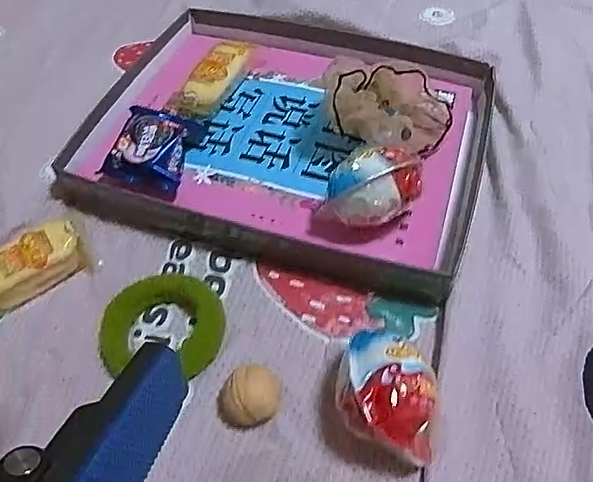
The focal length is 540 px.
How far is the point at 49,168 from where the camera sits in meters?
0.41

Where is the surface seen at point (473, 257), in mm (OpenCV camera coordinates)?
(117, 12, 343)

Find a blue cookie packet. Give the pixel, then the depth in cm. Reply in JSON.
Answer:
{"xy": [149, 147], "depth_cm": 38.5}

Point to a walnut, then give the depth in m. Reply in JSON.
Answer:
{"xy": [249, 395], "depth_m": 0.268}

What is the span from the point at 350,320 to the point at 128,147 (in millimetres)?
208

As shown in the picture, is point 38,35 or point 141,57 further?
point 38,35

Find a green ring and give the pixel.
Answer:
(162, 317)

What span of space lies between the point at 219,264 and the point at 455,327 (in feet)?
0.52

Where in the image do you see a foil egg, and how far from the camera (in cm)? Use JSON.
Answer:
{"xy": [371, 184], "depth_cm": 32.9}

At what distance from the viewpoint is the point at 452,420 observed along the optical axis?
0.897 feet

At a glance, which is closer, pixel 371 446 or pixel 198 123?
pixel 371 446

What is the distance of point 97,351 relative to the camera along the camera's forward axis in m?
0.31

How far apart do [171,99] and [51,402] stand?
0.28m

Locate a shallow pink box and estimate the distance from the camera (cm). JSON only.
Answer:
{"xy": [467, 199], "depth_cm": 36.4}

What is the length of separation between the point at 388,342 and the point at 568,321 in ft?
0.43

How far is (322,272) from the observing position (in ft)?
1.14

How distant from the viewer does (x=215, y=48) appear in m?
0.45

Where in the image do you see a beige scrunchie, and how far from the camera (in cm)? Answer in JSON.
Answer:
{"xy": [388, 103], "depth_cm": 38.5}

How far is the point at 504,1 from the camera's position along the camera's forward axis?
1.718 feet

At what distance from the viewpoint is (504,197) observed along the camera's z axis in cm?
37.2

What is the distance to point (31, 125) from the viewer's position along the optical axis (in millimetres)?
440

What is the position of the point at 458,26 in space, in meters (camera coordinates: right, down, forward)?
(0.161, -0.218, 0.495)
